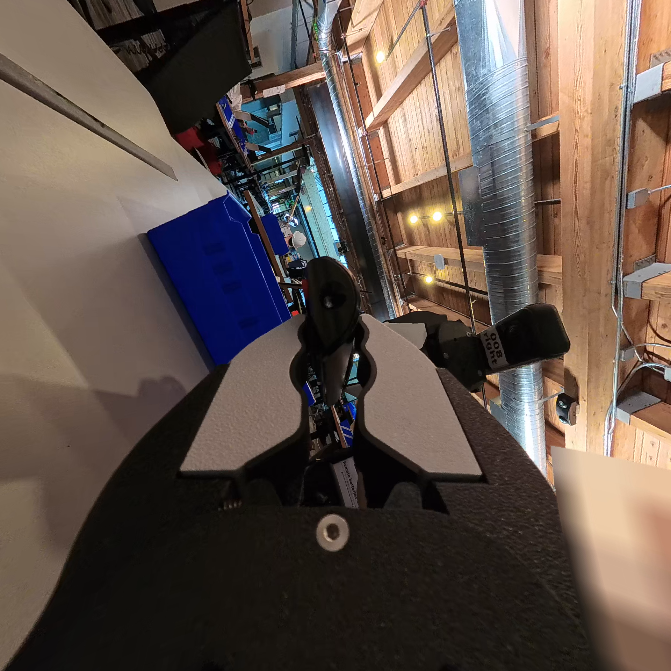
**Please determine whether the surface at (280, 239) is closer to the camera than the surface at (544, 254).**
Yes

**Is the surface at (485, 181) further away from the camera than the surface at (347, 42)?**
No

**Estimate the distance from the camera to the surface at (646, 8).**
Roughly 1.62 m from the viewpoint.

